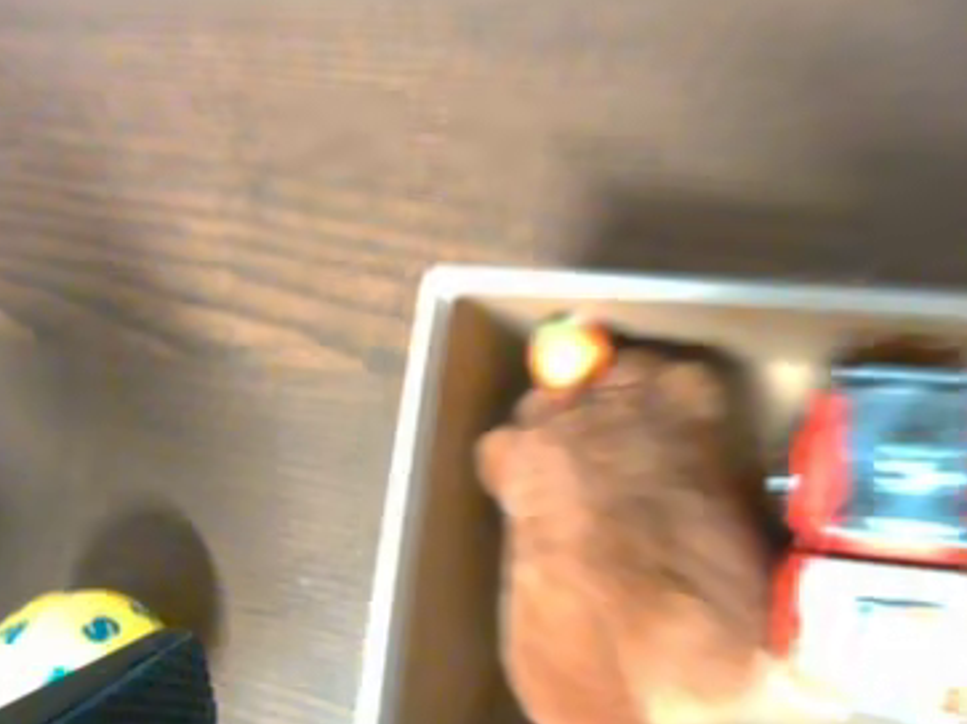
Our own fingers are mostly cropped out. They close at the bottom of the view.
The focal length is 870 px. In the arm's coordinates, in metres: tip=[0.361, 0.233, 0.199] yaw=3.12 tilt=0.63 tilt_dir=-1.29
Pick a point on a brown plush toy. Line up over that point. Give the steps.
Brown plush toy: at (632, 600)
Where the gripper would land: (724, 613)
Gap right in the picture ≈ -0.022 m
Gap up in the picture ≈ 0.004 m
Picture right, in the arm's axes = (cos(yaw), sin(yaw)) = (cos(3.12), sin(3.12)) = (-1.000, 0.022)
Picture up, in the arm's axes = (-sin(yaw), cos(yaw)) = (-0.022, -1.000)
Move = gap right · picture right + gap up · picture up = -0.022 · (-1.000, 0.022) + 0.004 · (-0.022, -1.000) = (0.022, -0.004) m
Goal = tip + move = (0.361, 0.233) + (0.022, -0.004) = (0.383, 0.229) m
Distance to move = √(0.022² + (-0.004)²) = 0.022 m
Already lined up (within 0.02 m)? 0.022 ≥ 0.02, so no
